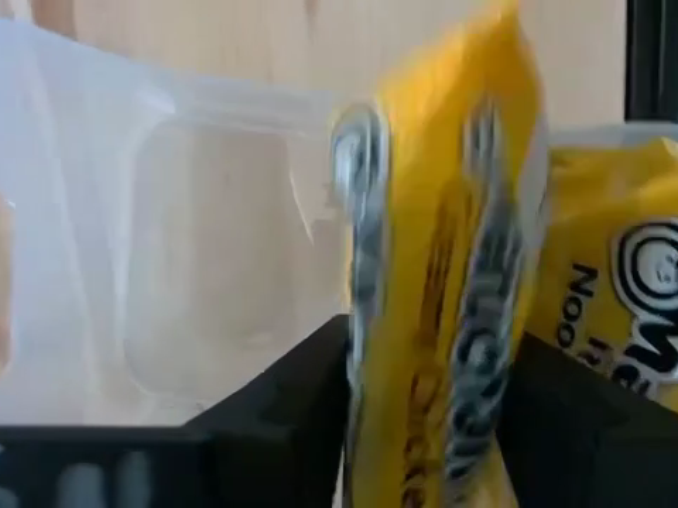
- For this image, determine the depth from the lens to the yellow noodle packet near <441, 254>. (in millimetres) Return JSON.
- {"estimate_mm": 65}
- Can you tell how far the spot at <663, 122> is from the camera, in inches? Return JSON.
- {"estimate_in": 6.9}
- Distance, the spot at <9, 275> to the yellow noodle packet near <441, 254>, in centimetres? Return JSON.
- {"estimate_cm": 20.3}
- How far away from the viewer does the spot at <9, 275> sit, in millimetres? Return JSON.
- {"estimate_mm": 201}
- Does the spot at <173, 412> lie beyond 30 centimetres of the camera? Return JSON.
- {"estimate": false}
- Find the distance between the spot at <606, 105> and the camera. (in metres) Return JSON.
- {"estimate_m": 0.174}
